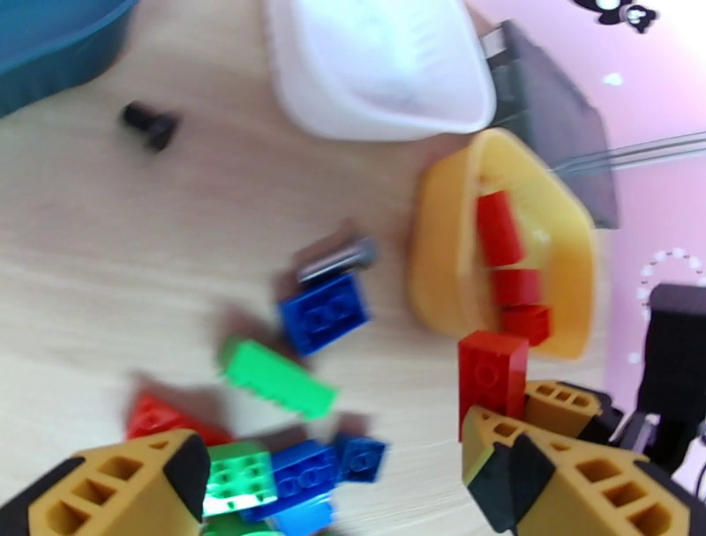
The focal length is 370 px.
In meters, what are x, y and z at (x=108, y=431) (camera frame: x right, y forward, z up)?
(-0.136, 0.154, -0.086)

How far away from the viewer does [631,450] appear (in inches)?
4.53

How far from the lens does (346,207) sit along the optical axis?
0.247 meters

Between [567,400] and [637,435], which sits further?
[567,400]

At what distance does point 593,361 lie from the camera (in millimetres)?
500

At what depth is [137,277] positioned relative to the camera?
17.1 cm

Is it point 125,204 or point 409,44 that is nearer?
point 125,204

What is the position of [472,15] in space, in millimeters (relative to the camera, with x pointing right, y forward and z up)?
(150, 364, 334)

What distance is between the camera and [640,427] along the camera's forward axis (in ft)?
0.419

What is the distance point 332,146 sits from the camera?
9.55 inches

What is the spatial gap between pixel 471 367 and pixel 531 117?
25.8 cm

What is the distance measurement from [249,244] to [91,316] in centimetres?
10.2

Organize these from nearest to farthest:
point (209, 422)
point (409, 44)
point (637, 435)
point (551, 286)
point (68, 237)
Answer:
point (637, 435) < point (68, 237) < point (209, 422) < point (409, 44) < point (551, 286)

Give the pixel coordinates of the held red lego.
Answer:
(492, 374)

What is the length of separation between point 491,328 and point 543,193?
0.139 metres

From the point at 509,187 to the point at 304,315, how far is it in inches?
9.16

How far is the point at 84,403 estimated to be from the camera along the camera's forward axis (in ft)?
0.484

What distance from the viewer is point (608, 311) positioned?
0.548 m
